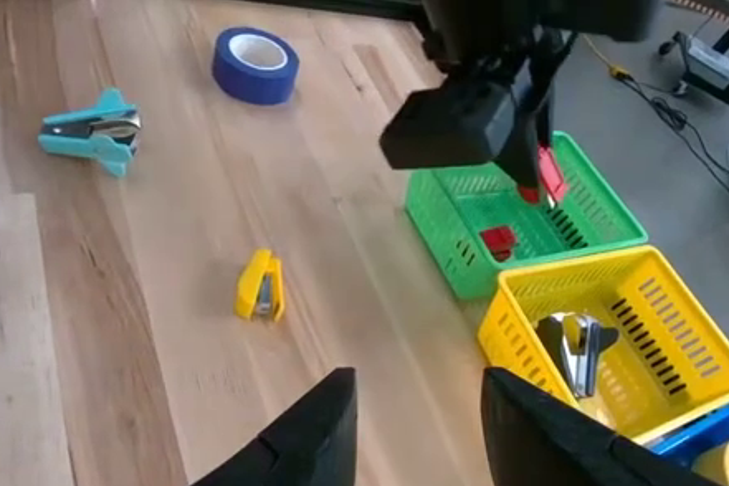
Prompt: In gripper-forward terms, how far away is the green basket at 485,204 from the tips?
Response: about 331 mm

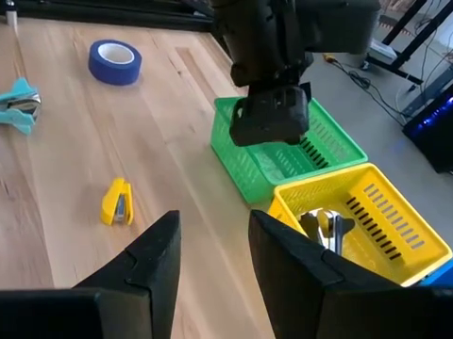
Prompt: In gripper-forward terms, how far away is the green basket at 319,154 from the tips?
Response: about 268 mm

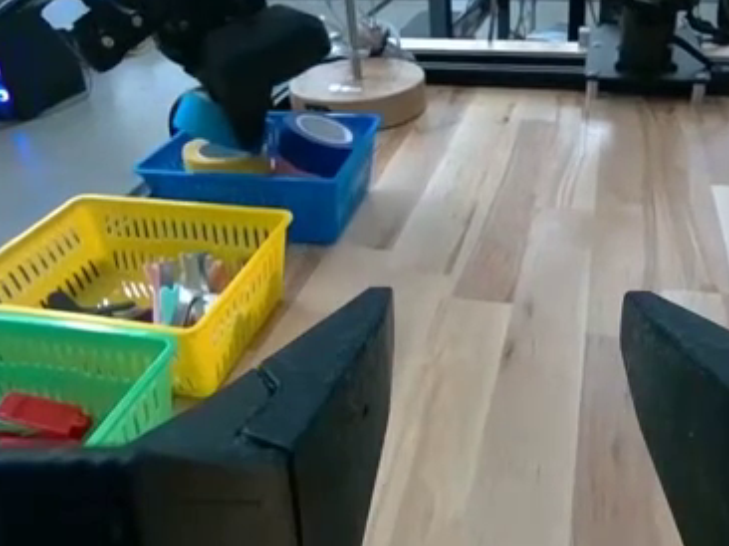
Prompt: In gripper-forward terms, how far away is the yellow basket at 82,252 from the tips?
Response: about 281 mm

